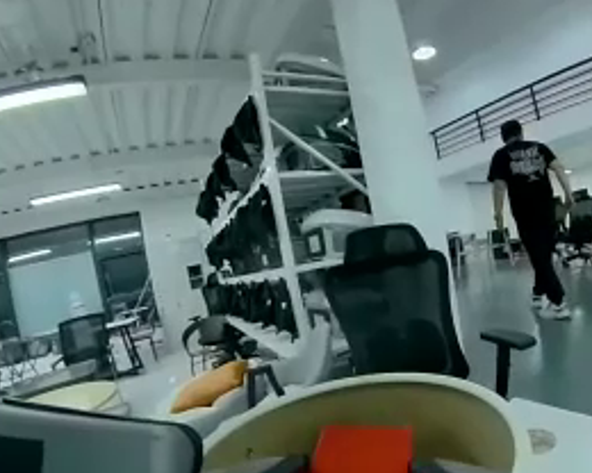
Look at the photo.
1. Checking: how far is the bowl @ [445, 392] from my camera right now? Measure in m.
Somewhere near 0.187 m.
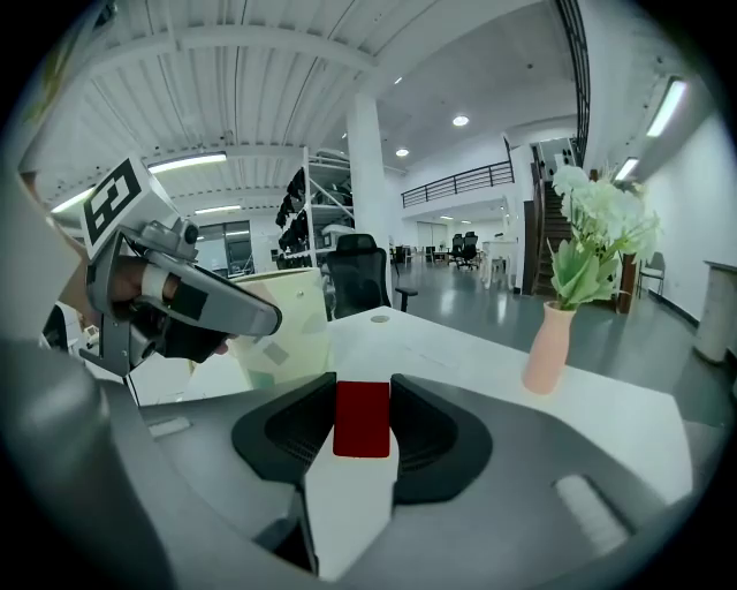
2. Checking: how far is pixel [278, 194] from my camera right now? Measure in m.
Somewhere near 3.931 m.
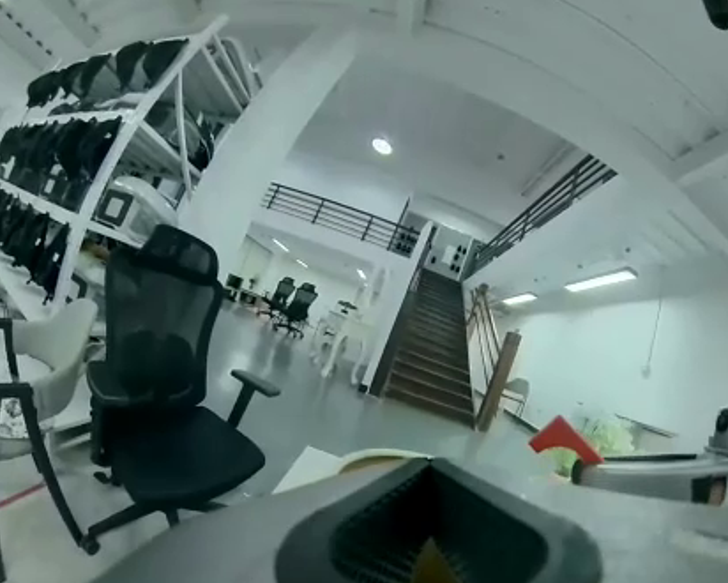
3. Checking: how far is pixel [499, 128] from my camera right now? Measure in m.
Somewhere near 4.562 m.
